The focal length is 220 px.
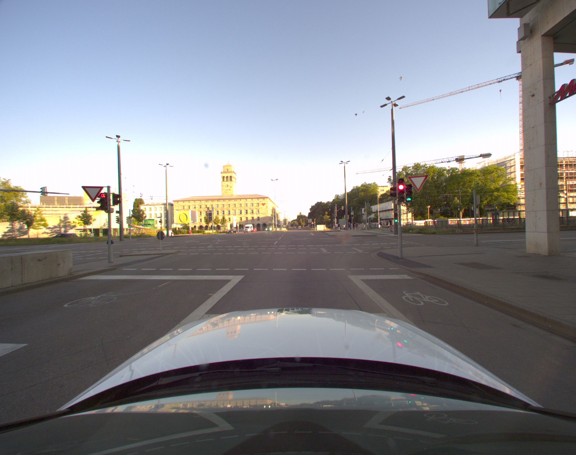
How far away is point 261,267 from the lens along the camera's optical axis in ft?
26.8

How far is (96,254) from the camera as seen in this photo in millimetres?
15368

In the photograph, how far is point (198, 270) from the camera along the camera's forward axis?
7.78 m

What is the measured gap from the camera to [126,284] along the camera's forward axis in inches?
233

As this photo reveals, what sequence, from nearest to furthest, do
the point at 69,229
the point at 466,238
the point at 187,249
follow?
the point at 187,249 < the point at 466,238 < the point at 69,229

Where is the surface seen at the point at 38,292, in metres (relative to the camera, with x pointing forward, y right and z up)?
(5.16, -6.07, -1.58)

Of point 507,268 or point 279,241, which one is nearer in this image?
point 507,268

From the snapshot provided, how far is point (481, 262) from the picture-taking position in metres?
8.11

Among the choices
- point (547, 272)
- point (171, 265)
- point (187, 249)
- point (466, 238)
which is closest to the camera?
point (547, 272)

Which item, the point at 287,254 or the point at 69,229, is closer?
the point at 287,254

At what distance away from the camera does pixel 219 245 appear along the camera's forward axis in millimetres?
18114

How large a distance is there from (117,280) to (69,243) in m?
34.0

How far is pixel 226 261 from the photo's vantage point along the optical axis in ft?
31.5

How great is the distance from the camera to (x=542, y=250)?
9267 millimetres

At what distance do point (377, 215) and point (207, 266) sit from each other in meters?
70.1

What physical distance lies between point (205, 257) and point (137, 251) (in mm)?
8058

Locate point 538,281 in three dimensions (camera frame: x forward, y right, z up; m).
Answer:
(5.40, 6.18, -1.37)

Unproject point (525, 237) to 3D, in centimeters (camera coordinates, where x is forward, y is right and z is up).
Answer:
(982, 1064, -50)

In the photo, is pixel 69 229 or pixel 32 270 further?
pixel 69 229

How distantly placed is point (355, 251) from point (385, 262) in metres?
3.41

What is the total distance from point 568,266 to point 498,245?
7313 millimetres

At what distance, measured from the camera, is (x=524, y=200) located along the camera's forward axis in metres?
9.87

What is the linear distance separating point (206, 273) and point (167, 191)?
1707 inches
